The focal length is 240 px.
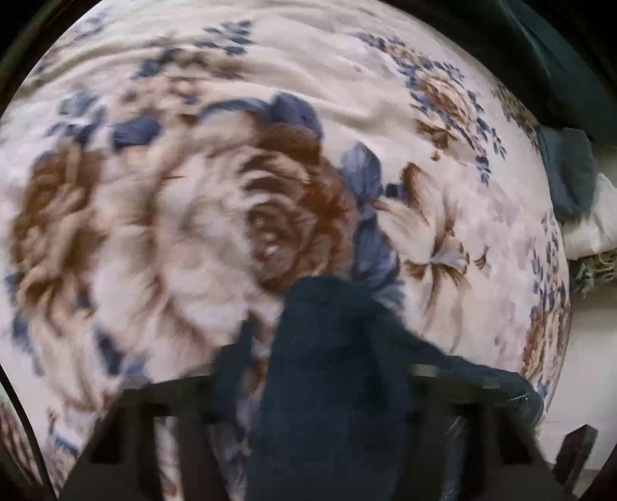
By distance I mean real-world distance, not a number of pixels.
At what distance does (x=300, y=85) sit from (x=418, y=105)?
118mm

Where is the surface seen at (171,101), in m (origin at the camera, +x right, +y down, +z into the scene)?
(-0.101, -0.115, 0.121)

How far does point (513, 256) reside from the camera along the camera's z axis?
19.7 cm

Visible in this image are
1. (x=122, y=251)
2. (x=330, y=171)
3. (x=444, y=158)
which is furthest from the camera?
(x=444, y=158)

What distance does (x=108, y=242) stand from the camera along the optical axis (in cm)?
10.6

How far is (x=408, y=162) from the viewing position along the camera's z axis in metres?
0.165

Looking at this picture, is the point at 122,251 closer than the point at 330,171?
Yes

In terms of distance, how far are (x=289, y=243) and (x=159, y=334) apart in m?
0.096

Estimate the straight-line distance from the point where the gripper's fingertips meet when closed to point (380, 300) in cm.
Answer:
5.0

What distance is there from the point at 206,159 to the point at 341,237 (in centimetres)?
9.8

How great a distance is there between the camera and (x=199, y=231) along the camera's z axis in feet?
0.406

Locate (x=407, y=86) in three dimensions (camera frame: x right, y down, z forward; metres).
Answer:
(0.098, -0.176, 0.176)

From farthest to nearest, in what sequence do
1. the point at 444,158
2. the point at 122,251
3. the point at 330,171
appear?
the point at 444,158 > the point at 330,171 > the point at 122,251

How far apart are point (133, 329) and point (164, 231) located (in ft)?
0.206

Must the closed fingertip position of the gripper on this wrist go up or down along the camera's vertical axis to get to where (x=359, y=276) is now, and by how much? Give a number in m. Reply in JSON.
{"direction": "up", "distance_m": 0.025}

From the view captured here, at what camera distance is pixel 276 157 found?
5.46 inches

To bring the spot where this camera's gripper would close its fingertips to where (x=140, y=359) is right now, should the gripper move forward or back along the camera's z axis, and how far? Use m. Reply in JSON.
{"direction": "back", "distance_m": 0.023}

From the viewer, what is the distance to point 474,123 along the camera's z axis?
0.655 ft

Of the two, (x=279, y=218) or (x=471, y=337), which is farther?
(x=471, y=337)

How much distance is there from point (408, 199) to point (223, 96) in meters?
0.157

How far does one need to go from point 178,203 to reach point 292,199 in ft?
0.226

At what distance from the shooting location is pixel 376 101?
16.4cm

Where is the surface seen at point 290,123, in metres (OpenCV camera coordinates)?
(-0.013, -0.094, 0.143)

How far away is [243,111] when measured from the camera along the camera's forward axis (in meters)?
0.135

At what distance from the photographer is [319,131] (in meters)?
0.148

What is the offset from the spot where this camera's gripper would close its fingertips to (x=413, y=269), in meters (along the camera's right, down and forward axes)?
(0.074, -0.028, 0.026)

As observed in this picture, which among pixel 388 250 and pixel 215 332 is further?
pixel 388 250
